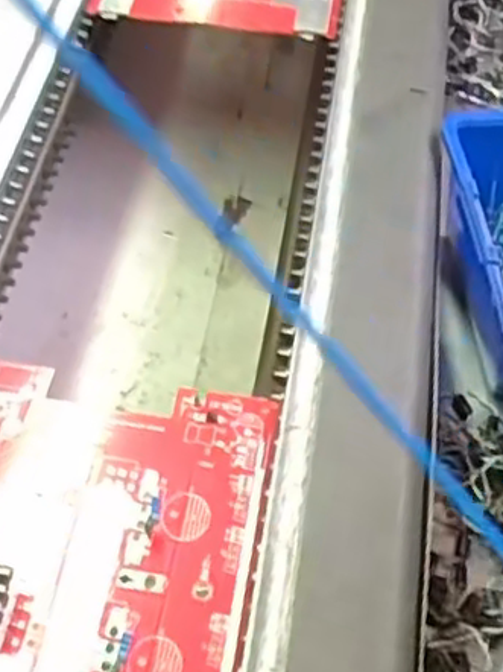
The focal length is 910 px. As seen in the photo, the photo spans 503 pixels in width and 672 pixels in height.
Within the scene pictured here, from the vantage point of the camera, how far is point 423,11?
0.449 meters

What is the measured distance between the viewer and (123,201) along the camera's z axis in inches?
20.41

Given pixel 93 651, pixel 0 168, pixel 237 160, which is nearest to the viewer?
pixel 93 651

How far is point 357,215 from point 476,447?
0.105 meters

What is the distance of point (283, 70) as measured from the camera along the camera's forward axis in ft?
1.836

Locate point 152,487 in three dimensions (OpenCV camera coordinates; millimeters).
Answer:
(-34, 51, 318)

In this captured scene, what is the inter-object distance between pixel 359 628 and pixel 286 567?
0.094 feet

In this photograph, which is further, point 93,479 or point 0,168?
point 0,168

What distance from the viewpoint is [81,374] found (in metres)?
0.460

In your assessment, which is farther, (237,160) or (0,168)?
(237,160)

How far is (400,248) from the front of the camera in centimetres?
36.8

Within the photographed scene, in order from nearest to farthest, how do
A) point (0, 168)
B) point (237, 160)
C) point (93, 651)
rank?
point (93, 651), point (0, 168), point (237, 160)

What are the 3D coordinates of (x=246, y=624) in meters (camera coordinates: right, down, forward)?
(-0.001, 0.088, 0.292)

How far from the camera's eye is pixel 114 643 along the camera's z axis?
0.290 m

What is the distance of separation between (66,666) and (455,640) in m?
0.137

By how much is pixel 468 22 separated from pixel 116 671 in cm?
40.5

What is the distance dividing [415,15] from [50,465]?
0.925ft

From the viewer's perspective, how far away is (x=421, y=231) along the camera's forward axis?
14.68 inches

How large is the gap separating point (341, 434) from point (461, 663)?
92 mm

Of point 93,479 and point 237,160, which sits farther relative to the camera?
point 237,160

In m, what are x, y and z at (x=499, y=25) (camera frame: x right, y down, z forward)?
(0.146, -0.183, 0.523)

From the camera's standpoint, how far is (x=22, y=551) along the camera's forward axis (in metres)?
0.304

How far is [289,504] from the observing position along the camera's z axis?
30.8 cm
